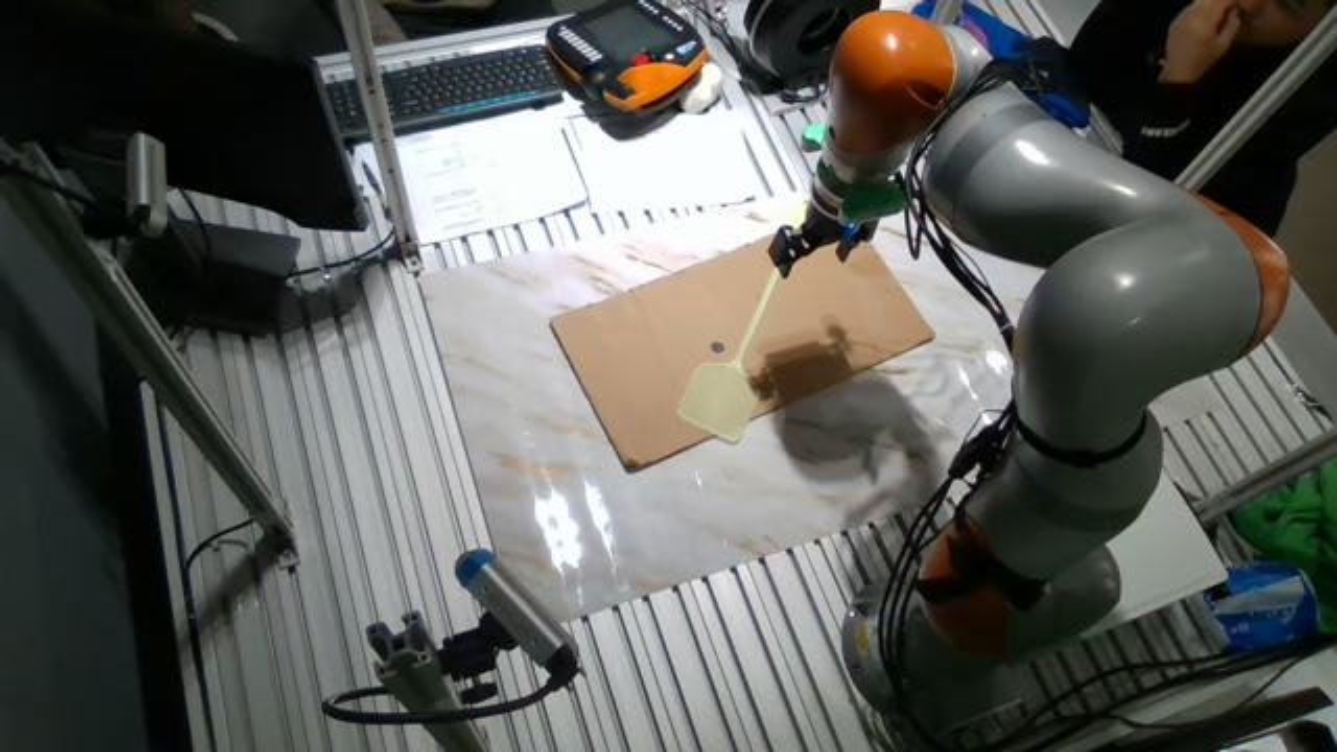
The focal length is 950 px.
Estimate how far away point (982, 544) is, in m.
0.93
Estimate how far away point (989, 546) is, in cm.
92.5
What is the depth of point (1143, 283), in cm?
70.5
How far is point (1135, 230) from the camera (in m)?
0.75
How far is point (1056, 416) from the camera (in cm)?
77.6
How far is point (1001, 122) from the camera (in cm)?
85.4
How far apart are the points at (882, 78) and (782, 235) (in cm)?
32.1
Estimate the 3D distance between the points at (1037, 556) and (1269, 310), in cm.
30.1
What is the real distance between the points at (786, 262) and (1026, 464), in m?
0.52
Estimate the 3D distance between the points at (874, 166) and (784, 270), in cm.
26.9
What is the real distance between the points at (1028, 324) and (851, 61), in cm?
37.4
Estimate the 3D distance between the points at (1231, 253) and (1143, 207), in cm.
8.8
